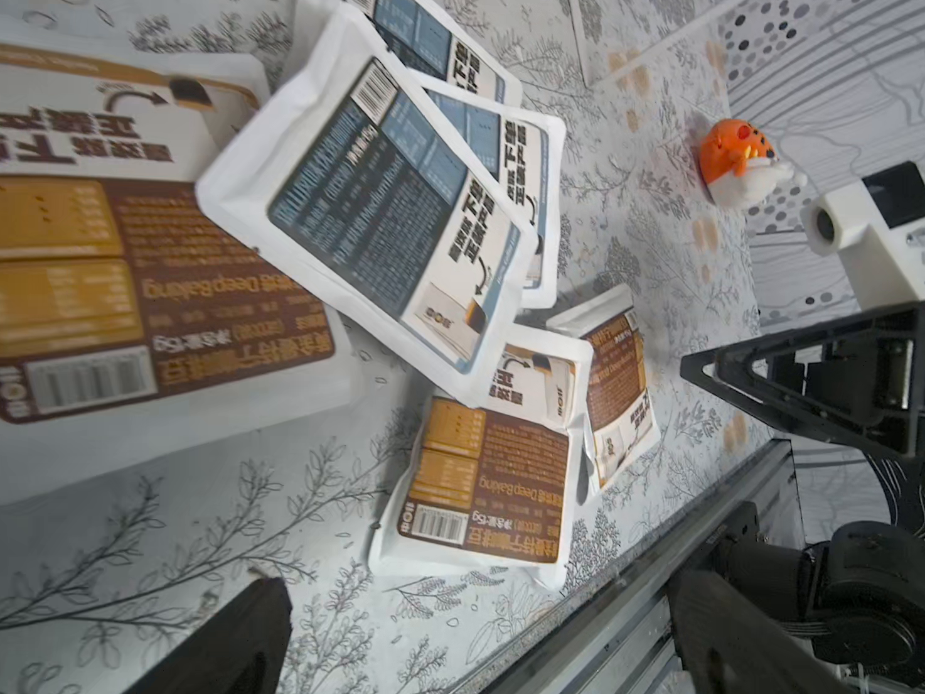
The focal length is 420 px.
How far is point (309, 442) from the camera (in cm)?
16.1
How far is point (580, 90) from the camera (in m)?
0.317
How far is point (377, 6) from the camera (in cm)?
18.9
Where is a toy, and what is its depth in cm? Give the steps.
Location: (743, 171)
Edges: (730, 119), (763, 198)
Size in the image = sqrt((763 - 730)**2 + (198 - 119)**2) = 86 px
True size ~ 8.3 cm
Depth = focal length * true size / size in the image = 420 * 8.3 / 86 = 40.5 cm
